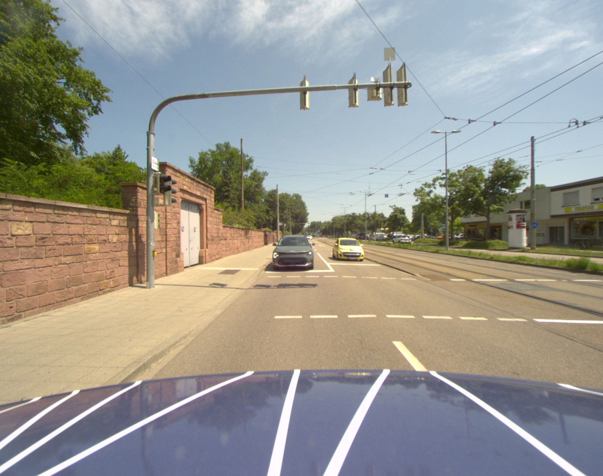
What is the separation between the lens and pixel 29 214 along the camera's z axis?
4.60 metres

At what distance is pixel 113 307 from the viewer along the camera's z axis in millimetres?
5831

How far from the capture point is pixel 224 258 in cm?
1582

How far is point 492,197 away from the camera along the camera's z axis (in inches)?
1251

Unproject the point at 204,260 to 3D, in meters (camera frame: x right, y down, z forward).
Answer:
(-4.66, 1.06, 12.57)

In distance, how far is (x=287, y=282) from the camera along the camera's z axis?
9.22 m

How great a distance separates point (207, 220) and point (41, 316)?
8.32 meters

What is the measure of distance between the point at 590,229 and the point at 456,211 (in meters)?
13.4

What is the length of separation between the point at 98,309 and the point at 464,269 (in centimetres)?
1394

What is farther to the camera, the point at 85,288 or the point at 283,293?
the point at 283,293

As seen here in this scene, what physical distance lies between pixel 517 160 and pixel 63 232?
129 feet

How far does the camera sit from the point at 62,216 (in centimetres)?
528

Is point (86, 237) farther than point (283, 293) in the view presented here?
No

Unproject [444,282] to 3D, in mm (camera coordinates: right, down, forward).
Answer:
(5061, 1589, 9506)

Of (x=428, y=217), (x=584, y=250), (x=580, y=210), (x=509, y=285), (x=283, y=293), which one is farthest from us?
(x=428, y=217)

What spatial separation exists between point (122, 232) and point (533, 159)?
33221 mm

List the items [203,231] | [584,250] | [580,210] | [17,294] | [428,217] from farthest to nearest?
[428,217] > [580,210] > [584,250] > [203,231] > [17,294]

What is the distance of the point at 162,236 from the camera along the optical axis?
29.1ft

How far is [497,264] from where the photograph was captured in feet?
48.4

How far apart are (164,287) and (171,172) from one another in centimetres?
417

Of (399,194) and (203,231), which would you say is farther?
(399,194)

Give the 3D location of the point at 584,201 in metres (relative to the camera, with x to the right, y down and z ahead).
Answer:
(28.75, -3.69, 27.44)

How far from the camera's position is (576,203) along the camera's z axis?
28338mm
